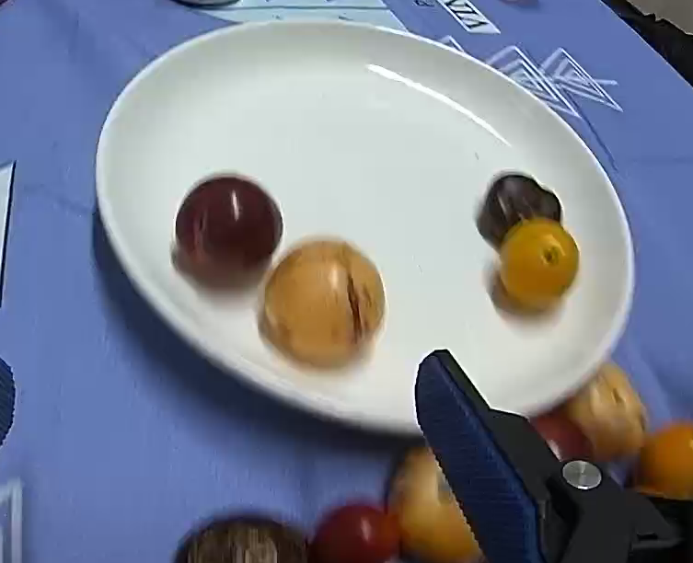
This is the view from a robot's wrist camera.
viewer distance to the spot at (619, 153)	37.3 cm
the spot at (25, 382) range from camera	18.6 cm
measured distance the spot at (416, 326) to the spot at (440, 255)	4.5 cm
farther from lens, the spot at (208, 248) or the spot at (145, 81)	The spot at (145, 81)
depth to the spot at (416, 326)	23.7 cm
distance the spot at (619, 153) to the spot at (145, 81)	32.4 cm
